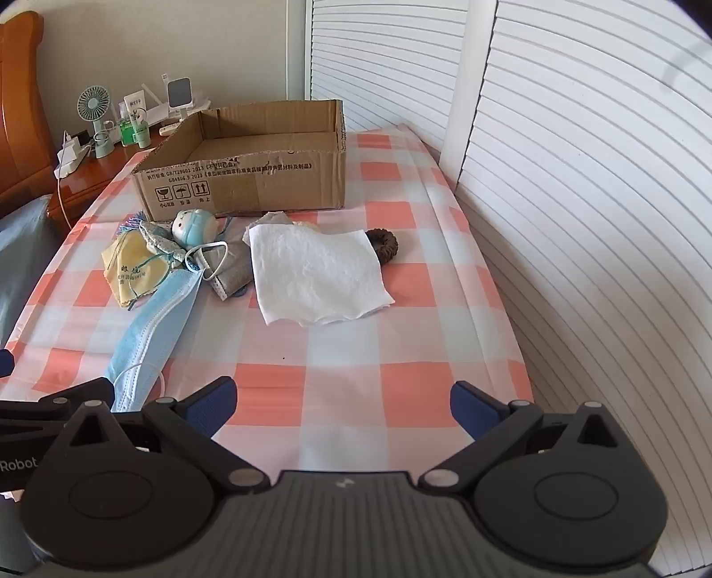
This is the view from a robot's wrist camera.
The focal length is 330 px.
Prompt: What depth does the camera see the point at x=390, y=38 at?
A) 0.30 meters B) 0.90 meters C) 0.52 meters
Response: C

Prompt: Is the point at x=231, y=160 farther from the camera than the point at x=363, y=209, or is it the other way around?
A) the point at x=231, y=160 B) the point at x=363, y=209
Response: B

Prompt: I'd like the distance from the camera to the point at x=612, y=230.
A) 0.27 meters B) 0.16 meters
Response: A

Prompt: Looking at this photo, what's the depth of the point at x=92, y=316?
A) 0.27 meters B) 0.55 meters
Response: A

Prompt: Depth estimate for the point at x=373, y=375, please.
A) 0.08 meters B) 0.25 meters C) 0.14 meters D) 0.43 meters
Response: B

